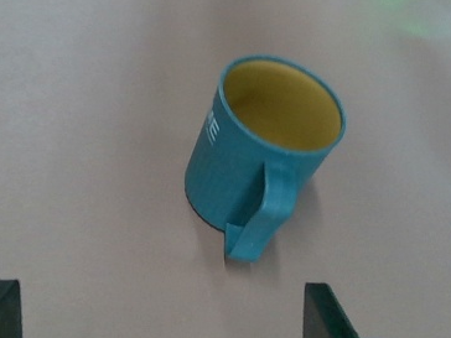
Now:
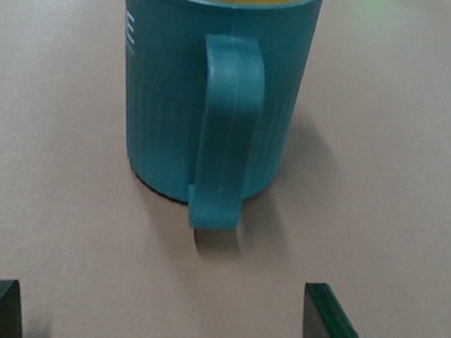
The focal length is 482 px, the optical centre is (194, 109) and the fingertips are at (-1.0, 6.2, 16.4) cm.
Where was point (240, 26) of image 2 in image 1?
[287, 161]
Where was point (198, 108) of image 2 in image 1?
[248, 191]
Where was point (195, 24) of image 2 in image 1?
[260, 153]
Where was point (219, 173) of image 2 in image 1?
[255, 236]
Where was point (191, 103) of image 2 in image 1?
[244, 187]
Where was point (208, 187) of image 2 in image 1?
[246, 241]
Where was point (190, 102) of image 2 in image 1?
[244, 187]
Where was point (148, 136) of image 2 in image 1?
[207, 190]
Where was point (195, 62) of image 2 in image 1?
[253, 170]
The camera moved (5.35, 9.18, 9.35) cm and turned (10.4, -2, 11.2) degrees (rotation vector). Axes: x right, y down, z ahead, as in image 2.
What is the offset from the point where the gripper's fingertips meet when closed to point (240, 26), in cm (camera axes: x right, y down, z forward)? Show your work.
In image 1: (287, 161)
Lens distortion: small
With the camera's turn undone = (287, 161) rotated by (-10.4, 2, -11.2) degrees = (325, 231)
Shift in y = 231 - 26 = 205 px
Pixels from centre = 231 - 109 = 122 px
Depth = (focal length · move down - pixels from centre · move ahead) / shift = (482 · 9.18 - 122 · 9.35) / 205 = (4424.76 - 1140.7) / 205 = 3284.06 / 205 = 16.0 cm
Right of the camera = (x - centre x) · depth / focal length = (240 - 194) · 16.0 / 482 = 1.5 cm
Down from the camera = (y - centre y) · depth / focal length = (26 - 109) · 16.0 / 482 = -2.8 cm
From the fingertips = (right, down, depth) - fingertips = (1.5, -2.8, 16.0) - (-1.0, 6.2, 16.4) = (2.5, -9.0, -0.4) cm
Between the fingers? no
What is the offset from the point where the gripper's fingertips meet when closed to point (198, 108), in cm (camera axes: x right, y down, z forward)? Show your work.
In image 1: (248, 191)
Lens distortion: small
With the camera's turn undone = (248, 191) rotated by (-10.4, 2, -11.2) degrees = (293, 270)
Shift in y = 270 - 108 = 162 px
Pixels from centre = 270 - 109 = 161 px
Depth = (focal length · move down - pixels from centre · move ahead) / shift = (482 · 9.18 - 161 · 9.35) / 162 = (4424.76 - 1505.35) / 162 = 2919.41 / 162 = 18.0 cm
Right of the camera = (x - centre x) · depth / focal length = (198 - 194) · 18.0 / 482 = 0.1 cm
Down from the camera = (y - centre y) · depth / focal length = (108 - 109) · 18.0 / 482 = 0.0 cm
From the fingertips = (right, down, depth) - fingertips = (0.1, 0.0, 18.0) - (-1.0, 6.2, 16.4) = (1.1, -6.2, 1.6) cm
Between the fingers? no
